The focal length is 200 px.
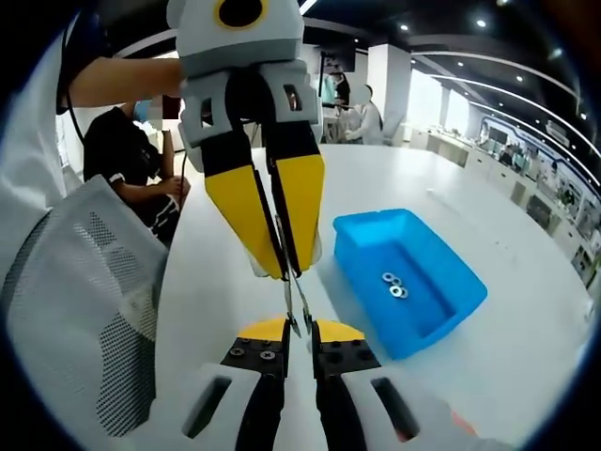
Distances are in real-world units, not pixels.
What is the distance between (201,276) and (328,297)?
150 millimetres

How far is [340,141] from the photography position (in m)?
2.183

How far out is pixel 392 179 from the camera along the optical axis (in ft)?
1.565

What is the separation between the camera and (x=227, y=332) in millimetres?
162

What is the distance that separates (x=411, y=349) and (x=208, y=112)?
206 millimetres

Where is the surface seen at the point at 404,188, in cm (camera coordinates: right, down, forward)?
(25.2, -10.4, 43.9)

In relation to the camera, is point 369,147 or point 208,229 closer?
point 208,229

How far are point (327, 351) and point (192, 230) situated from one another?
0.286 meters

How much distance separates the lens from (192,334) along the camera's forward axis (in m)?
0.153

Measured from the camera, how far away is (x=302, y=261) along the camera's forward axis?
0.247 feet

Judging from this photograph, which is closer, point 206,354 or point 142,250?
point 206,354

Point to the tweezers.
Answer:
(288,293)

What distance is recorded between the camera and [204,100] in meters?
0.081

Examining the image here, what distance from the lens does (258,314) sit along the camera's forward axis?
0.181 metres

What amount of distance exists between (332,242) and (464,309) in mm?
196

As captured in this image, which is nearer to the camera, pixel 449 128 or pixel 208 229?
pixel 208 229

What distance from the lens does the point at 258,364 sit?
6.1 cm

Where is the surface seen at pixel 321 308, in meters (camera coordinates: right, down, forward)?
(0.019, 0.079, 0.189)
